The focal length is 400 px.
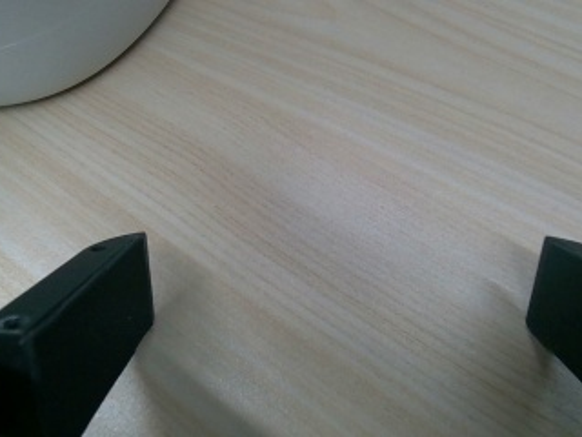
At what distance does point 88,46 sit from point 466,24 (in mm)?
133

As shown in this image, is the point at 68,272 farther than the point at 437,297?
No

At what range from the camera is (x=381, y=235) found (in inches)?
4.33

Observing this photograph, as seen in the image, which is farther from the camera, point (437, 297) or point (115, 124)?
point (115, 124)

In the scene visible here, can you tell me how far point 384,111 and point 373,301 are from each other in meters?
0.064

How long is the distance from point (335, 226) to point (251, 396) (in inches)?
1.92

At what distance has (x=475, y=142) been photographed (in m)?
0.124

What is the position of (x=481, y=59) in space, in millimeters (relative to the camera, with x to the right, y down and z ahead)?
(68, -57, 140)

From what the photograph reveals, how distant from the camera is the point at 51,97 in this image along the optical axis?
0.131 meters

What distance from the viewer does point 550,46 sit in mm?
142

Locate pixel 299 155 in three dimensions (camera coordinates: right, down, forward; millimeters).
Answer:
(3, -19, 122)

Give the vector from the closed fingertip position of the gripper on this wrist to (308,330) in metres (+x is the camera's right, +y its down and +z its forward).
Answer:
(-0.007, 0.019, -0.013)

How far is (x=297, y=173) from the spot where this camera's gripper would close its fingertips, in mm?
25

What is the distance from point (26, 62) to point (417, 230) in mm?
121

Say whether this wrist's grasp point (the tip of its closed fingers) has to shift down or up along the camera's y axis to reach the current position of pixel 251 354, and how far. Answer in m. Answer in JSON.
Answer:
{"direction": "down", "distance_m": 0.024}

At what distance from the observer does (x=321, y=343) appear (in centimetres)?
9.7

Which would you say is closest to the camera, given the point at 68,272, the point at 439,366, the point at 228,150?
the point at 68,272

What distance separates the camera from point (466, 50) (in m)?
0.142

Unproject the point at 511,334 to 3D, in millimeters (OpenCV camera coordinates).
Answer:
(56, 29, 98)

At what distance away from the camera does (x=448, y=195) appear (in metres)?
0.116

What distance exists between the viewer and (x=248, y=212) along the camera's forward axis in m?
0.113

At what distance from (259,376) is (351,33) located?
0.122 meters

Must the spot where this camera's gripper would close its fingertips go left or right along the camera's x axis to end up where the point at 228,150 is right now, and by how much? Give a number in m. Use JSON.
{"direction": "left", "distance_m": 0.031}

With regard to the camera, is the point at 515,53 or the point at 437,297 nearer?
the point at 437,297

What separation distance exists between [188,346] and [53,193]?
6.1 centimetres

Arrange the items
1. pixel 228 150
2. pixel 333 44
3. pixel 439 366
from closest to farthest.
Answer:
pixel 439 366 < pixel 228 150 < pixel 333 44

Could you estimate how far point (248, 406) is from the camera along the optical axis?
0.299 feet
